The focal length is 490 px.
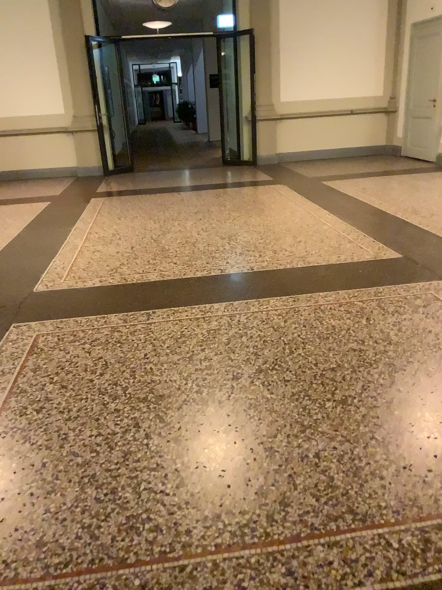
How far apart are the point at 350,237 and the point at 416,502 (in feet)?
9.88

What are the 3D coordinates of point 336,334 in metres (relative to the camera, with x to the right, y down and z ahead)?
(0.61, 0.24, 2.57)

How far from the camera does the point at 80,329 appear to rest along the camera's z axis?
2791 mm

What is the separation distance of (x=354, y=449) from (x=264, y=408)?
1.33 ft

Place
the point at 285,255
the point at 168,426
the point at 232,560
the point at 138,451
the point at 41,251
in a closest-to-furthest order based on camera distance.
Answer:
the point at 232,560 → the point at 138,451 → the point at 168,426 → the point at 285,255 → the point at 41,251

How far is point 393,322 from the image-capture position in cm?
264

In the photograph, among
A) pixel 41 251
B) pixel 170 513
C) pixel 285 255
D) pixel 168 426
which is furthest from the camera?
pixel 41 251

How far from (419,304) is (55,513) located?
2206 millimetres

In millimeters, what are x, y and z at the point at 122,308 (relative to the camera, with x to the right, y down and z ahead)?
(-611, 126, 3045)

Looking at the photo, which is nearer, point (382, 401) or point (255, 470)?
point (255, 470)

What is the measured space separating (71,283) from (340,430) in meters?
2.36

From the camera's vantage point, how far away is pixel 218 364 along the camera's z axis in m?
2.35

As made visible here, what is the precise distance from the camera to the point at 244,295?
314cm

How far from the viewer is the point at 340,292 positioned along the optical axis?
309 cm

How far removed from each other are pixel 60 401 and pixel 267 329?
1.13m

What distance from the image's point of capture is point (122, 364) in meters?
2.41

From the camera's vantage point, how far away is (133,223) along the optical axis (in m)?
4.89

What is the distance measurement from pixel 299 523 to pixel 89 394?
110 cm

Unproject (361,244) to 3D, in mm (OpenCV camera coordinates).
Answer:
(1171, -366, 4047)

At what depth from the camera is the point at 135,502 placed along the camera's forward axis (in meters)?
1.56

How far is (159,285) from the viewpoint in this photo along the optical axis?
3359 millimetres
